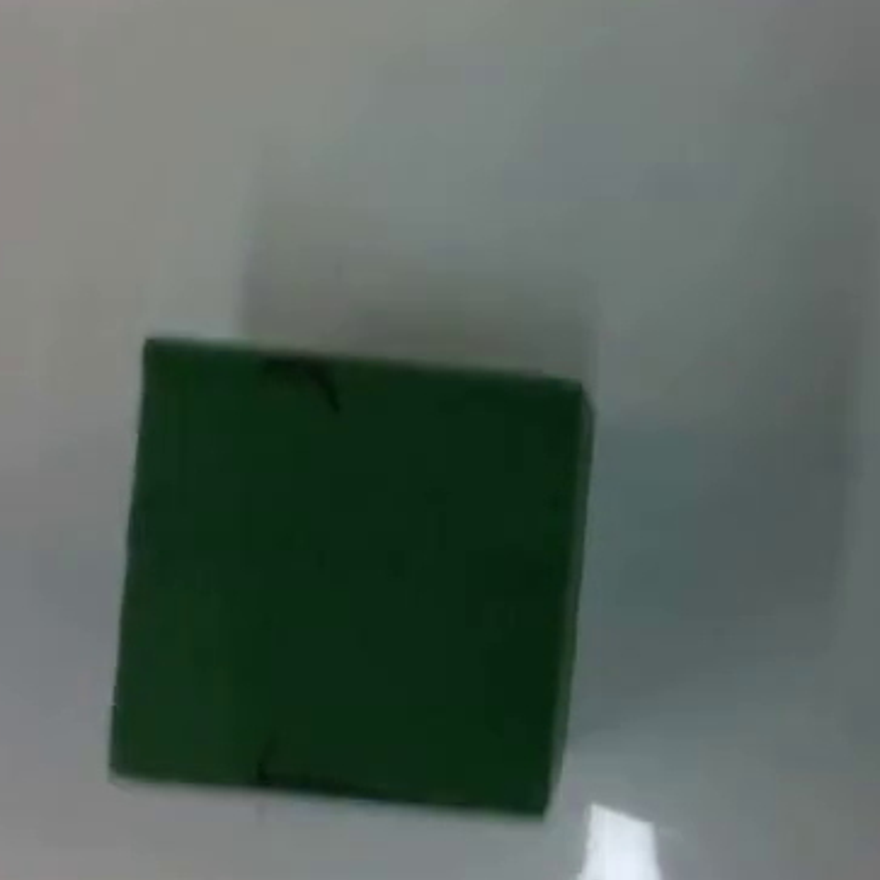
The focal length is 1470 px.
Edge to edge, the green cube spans 5.2 centimeters.
